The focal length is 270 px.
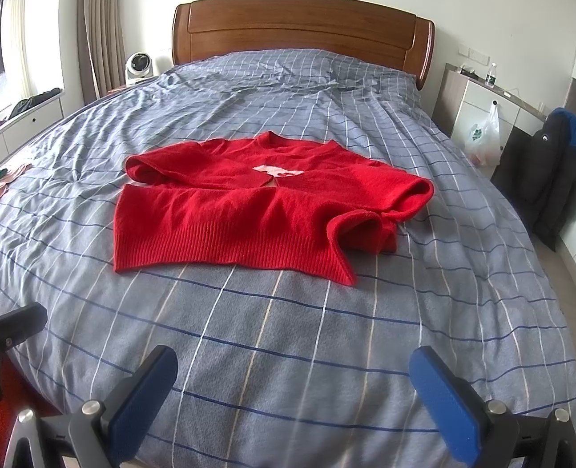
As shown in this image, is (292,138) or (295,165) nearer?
(295,165)

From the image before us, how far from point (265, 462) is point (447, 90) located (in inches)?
81.67

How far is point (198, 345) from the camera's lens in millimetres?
214

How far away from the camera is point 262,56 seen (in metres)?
1.35

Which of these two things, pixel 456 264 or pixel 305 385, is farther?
pixel 456 264

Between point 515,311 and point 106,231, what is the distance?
1.765 ft

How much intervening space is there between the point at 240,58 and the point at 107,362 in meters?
1.65

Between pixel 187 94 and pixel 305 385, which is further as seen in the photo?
pixel 187 94

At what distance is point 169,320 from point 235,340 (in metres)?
0.07

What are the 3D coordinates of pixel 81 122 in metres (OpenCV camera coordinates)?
(-0.722, -0.425, 0.706)

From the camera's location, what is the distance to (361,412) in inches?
7.26

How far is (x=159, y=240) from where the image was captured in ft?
0.94

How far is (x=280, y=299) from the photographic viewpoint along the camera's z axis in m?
0.25

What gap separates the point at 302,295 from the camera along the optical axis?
256mm

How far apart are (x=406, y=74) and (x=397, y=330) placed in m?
1.70

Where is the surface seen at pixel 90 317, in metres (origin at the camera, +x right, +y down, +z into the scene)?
(-0.209, 0.080, 0.224)

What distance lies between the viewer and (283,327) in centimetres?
23.1

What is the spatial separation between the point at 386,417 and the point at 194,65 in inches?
76.17

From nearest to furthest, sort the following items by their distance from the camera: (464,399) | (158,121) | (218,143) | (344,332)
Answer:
1. (464,399)
2. (344,332)
3. (218,143)
4. (158,121)

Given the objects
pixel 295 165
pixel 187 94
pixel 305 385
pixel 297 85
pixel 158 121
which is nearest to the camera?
pixel 305 385

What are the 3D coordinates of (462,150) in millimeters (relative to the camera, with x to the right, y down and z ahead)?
(1041, -540, 1363)

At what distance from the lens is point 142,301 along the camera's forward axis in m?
0.24

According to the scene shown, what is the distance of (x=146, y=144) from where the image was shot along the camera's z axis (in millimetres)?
511
